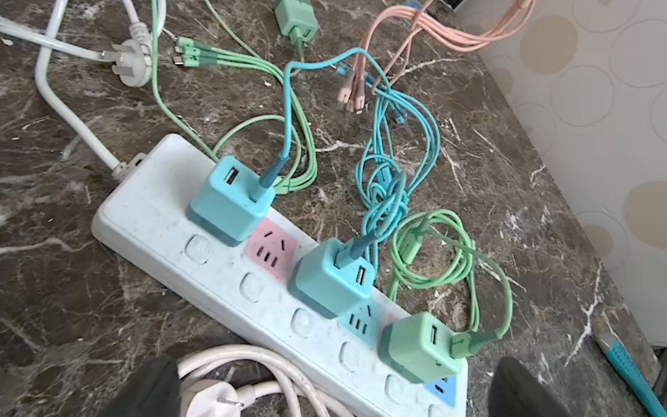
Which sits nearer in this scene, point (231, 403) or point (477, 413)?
point (231, 403)

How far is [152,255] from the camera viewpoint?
0.25 meters

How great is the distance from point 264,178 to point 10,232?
14.7cm

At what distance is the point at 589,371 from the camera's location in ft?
1.74

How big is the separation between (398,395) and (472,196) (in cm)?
30.1

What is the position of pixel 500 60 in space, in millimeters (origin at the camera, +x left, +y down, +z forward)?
(-349, -292, 821)

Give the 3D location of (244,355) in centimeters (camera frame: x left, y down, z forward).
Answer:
(5.6, 8.3, 26.8)

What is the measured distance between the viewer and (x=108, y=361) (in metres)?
0.24

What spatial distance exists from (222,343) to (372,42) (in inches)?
16.81

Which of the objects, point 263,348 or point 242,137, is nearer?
point 263,348

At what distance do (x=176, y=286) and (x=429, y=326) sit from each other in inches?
6.64

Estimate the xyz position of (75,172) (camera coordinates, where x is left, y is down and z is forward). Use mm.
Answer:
(169, -23, 265)

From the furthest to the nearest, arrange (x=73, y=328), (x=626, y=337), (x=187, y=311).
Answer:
(x=626, y=337) > (x=187, y=311) > (x=73, y=328)

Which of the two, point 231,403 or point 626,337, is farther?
point 626,337

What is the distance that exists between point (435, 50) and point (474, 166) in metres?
0.22

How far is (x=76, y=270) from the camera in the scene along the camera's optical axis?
247mm

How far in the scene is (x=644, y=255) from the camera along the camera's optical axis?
709 mm

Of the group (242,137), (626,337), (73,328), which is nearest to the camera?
(73,328)

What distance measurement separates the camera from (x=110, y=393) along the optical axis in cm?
23.7

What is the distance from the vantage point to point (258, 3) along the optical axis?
1.456ft

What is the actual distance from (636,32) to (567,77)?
0.12 metres

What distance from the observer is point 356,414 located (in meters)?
0.31

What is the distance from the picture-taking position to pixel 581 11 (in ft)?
2.30
